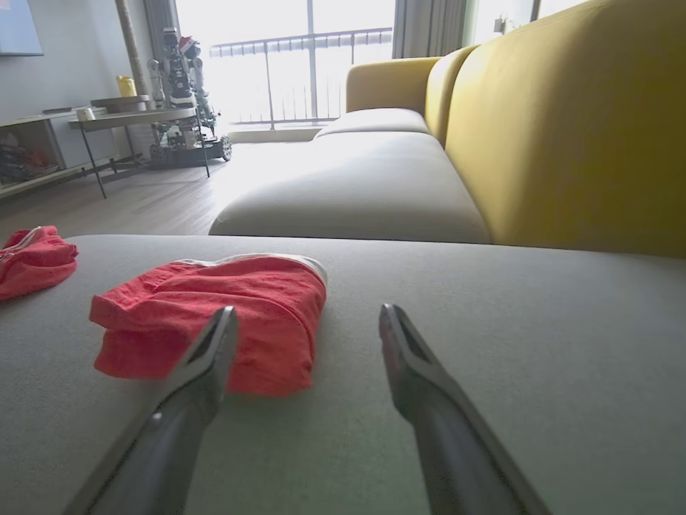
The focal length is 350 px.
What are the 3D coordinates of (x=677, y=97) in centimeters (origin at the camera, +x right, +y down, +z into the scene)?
(40.6, -19.5, 45.5)

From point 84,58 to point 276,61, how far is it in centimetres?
168.3

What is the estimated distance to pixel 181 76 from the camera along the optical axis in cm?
248.3

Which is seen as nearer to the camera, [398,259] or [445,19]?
[398,259]

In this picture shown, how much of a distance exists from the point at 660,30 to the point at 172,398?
2.060 feet

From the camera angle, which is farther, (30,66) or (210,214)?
(30,66)

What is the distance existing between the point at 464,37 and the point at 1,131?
330.5 cm

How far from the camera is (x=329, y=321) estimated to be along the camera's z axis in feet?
1.021

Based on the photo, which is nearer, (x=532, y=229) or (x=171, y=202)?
(x=532, y=229)

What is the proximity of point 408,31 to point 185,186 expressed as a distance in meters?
2.314

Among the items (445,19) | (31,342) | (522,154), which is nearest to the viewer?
(31,342)

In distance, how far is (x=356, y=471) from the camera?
7.91 inches

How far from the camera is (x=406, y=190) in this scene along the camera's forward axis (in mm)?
755

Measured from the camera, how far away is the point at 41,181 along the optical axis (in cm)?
201.1

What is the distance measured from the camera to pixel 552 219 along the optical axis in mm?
563

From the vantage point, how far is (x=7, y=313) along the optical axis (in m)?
0.330

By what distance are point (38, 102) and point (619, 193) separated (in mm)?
3118

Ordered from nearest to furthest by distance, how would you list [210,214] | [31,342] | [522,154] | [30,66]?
[31,342] < [522,154] < [210,214] < [30,66]

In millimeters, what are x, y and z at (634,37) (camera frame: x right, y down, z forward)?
(352, -266, 447)

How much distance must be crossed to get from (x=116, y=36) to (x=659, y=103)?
3.683 meters

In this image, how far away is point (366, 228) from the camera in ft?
2.188

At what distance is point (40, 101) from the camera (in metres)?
2.169

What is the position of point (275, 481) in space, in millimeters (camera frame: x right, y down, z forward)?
(-38, 126, 195)
